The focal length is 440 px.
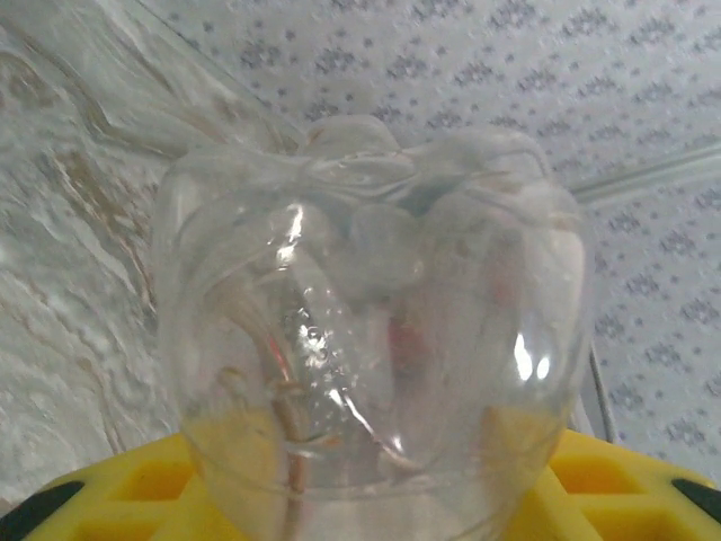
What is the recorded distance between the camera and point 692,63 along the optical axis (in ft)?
1.820

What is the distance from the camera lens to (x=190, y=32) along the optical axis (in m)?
0.466

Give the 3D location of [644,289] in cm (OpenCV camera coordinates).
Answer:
(46.4, 3.0, 72.8)

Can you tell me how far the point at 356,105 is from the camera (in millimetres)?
592

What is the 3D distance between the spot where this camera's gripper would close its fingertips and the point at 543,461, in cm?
3.7

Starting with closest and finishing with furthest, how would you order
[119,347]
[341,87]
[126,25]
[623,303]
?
[119,347] < [126,25] < [341,87] < [623,303]

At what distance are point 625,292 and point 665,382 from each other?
153 mm

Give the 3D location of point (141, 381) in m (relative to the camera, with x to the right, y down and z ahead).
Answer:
(-0.170, 0.083, 0.331)

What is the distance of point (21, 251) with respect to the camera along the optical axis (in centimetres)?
28.4

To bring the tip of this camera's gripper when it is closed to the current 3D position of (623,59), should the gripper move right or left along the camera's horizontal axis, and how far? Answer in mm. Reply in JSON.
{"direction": "right", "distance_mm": 318}

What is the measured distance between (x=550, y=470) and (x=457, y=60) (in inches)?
21.69

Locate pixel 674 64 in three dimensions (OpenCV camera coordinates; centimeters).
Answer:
(39.0, -26.1, 55.3)

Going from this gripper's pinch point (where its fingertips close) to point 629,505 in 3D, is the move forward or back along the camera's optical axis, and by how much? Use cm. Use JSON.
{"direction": "back", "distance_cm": 3.6}

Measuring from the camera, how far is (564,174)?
0.781 meters

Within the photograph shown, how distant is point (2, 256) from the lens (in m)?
0.274

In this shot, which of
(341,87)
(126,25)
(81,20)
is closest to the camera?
(81,20)

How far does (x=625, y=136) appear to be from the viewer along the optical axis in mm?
688

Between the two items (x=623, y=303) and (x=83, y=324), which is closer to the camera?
(x=83, y=324)

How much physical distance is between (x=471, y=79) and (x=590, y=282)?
1.359ft

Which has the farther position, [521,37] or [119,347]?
[521,37]

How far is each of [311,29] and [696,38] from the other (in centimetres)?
45.4

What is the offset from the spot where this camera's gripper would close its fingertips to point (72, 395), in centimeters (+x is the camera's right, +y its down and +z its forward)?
(-19.6, 4.7, 19.7)

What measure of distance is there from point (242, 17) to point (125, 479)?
1.649 ft

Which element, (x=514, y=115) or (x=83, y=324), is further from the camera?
(x=514, y=115)

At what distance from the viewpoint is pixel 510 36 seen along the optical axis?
1.645ft

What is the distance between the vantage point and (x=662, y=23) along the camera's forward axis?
0.496 m

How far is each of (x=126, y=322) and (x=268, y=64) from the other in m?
0.345
